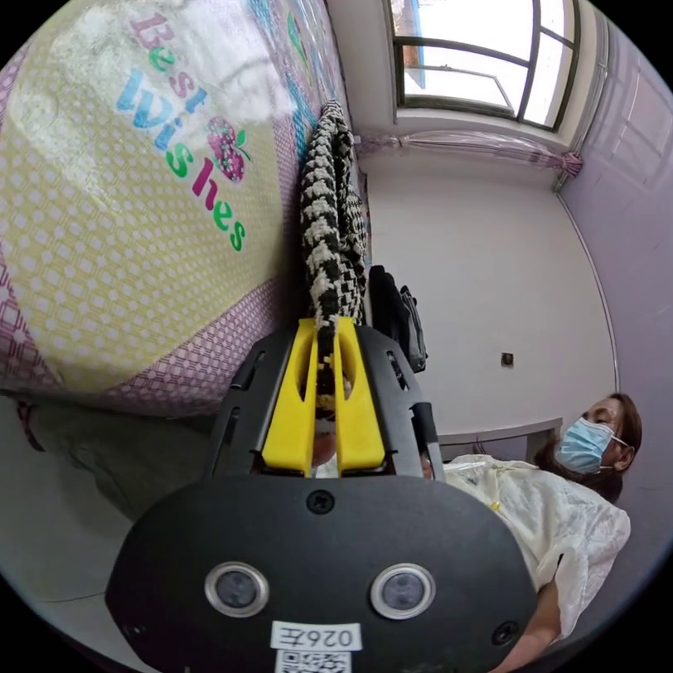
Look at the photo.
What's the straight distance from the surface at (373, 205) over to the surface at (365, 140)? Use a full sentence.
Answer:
The 3D distance between the surface at (373, 205) and the surface at (365, 140) comes to 1.8 ft.
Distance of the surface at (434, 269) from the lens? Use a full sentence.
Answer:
The distance between the camera and the surface at (434, 269) comes out to 4.9 ft.
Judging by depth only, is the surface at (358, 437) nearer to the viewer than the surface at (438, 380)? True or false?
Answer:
True
